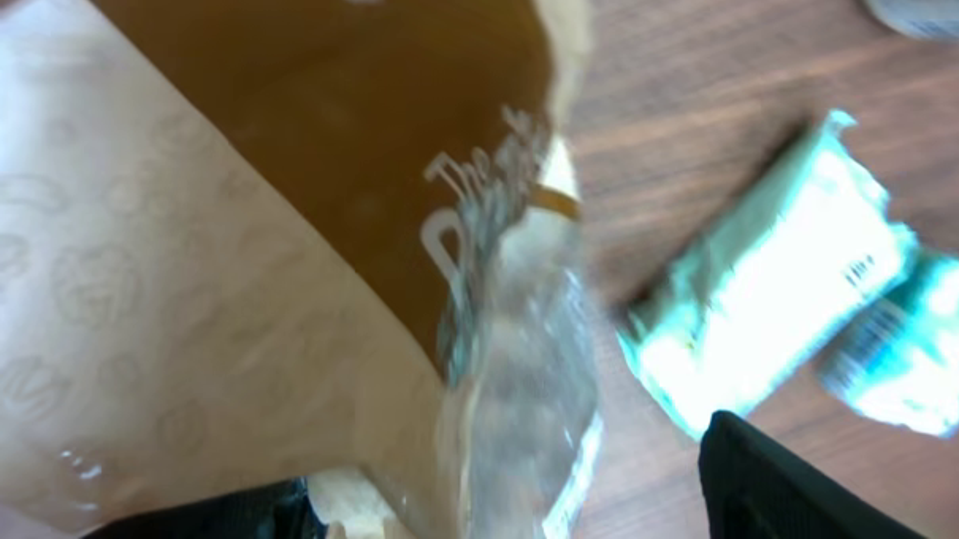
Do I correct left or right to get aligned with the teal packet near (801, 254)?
right
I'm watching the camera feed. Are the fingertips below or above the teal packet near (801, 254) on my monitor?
below
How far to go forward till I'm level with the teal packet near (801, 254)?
95 millimeters
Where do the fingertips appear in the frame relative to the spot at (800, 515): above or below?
above
